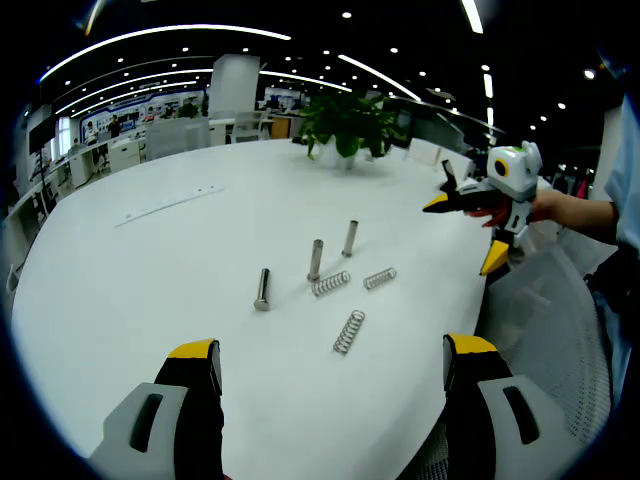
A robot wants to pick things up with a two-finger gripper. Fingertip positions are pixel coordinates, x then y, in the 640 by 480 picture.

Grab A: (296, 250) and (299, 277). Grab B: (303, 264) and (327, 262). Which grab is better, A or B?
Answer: B

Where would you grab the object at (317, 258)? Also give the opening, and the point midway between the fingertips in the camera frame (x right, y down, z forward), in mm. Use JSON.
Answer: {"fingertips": [[310, 253], [320, 273]], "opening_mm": 38, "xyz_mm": [-17, 24, 259]}

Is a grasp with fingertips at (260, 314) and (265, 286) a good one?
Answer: No

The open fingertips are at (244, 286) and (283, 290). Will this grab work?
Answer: Yes

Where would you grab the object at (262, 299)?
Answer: [[250, 287], [277, 290]]

